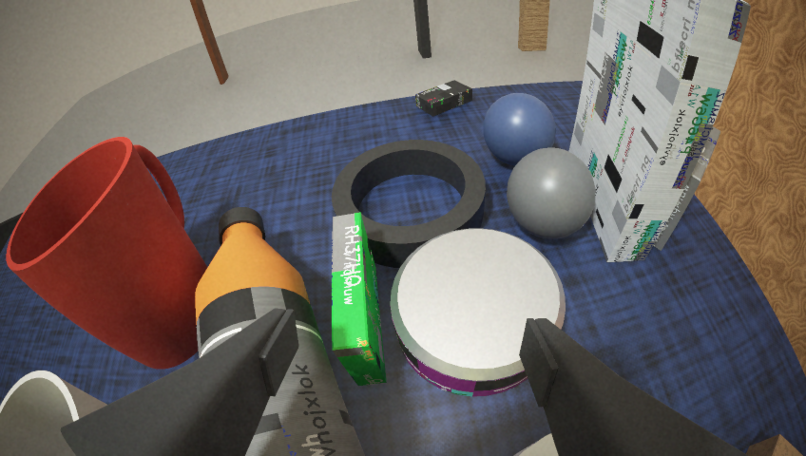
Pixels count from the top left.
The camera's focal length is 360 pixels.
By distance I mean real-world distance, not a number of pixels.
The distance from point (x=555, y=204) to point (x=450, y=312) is 8.4 cm.
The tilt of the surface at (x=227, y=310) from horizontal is 2 deg.
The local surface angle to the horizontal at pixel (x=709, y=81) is 90 deg.
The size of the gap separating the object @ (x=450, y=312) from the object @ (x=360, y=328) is 0.9 cm.
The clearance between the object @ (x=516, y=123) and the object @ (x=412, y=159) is 2.1 cm.
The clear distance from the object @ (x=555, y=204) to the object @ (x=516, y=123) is 1.6 cm.
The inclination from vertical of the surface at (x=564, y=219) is 11 deg.
